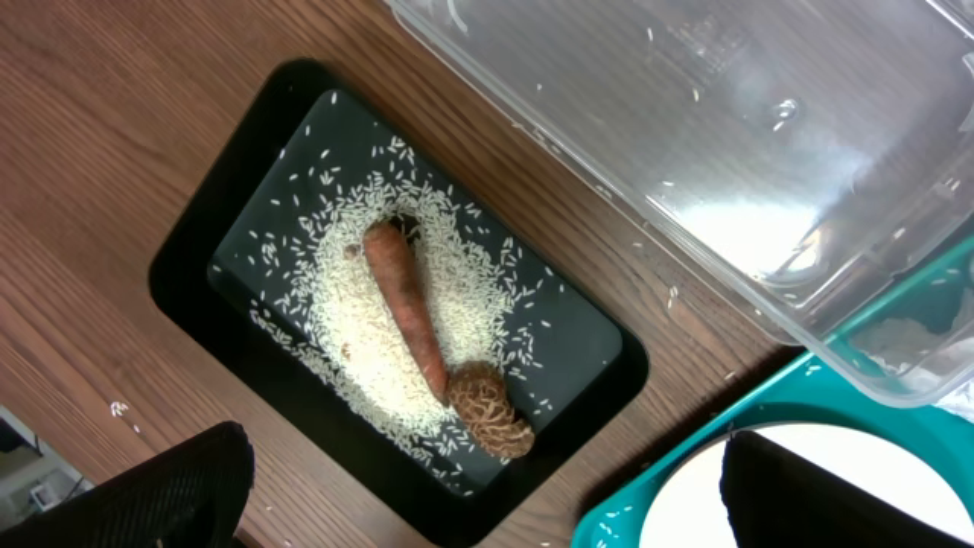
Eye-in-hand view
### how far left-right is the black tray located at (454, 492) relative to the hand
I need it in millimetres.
Approximately 24 mm left.

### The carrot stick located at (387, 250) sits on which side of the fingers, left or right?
From what I can see, left.

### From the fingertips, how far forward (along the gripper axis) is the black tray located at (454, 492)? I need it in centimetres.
Roughly 17.4 cm.

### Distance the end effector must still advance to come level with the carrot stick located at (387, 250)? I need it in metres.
Around 0.202 m forward.

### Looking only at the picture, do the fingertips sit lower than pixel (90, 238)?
Yes.

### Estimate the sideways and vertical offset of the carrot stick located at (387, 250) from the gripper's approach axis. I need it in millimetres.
Shift 60 mm left and 44 mm down.

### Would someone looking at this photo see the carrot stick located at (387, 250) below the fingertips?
No.

